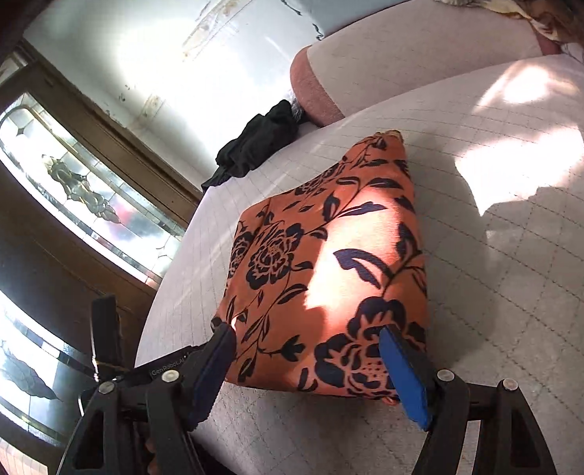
Of point (x=439, y=184) and point (x=223, y=138), which sits deeper in the scene? point (x=223, y=138)
what is distance of point (x=221, y=176) to the camera
Measure in inches. Just the number. 31.8
Which of these is closer to the viewer: point (x=200, y=417) or point (x=103, y=197)? point (x=200, y=417)
Distance of point (x=125, y=246) from the lens in inches? Just the number. 36.1
Need depth of point (x=355, y=347) from the camera. Measure in inches. Just the number. 4.8
